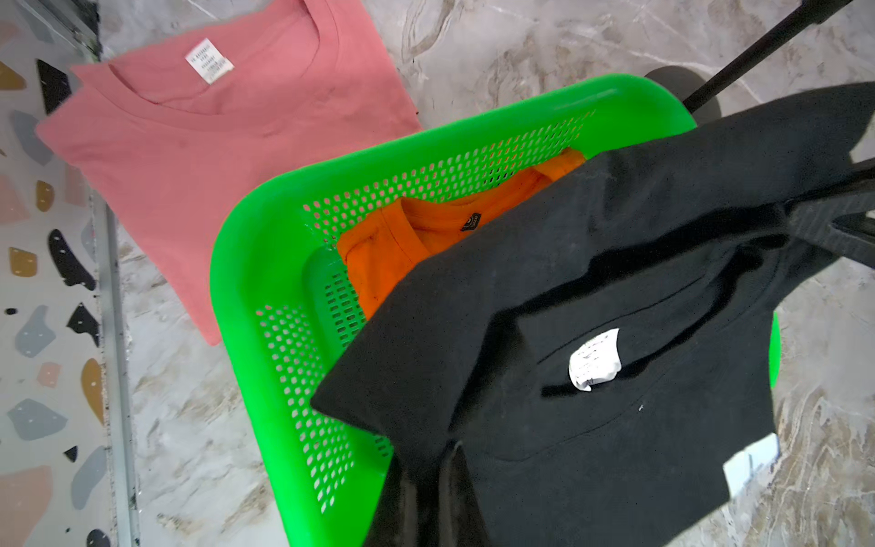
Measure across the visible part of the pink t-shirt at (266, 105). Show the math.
True span: about 29.2 cm
Opposite edges: (123, 224), (370, 21)
Span in pixels = sqrt((370 - 123)^2 + (224 - 21)^2) = 320 px
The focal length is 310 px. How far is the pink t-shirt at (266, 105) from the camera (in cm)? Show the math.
Distance = focal length * true span / span in pixels = 310 * 29.2 / 320 = 28.3 cm
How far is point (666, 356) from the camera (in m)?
0.184
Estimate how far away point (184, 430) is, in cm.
25.6
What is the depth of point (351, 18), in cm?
31.2
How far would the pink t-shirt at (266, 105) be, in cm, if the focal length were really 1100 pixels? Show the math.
Distance = focal length * true span / span in pixels = 1100 * 29.2 / 320 = 100.4 cm
